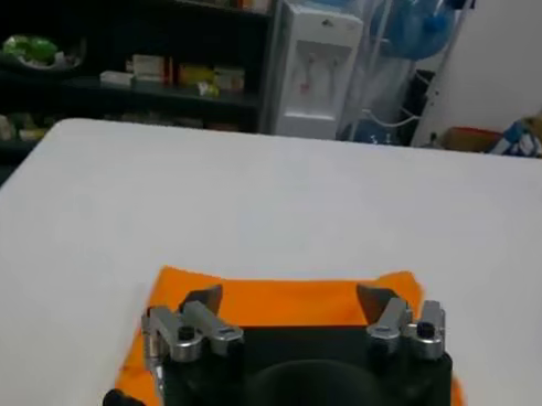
depth of pixel (x=168, y=164)
Measure in m. 0.526 meters
what is distance of pixel (x=23, y=35) to the camera
Measure in m. 1.670 meters
Camera distance of pixel (x=119, y=263)? Measure in m. 0.364 meters
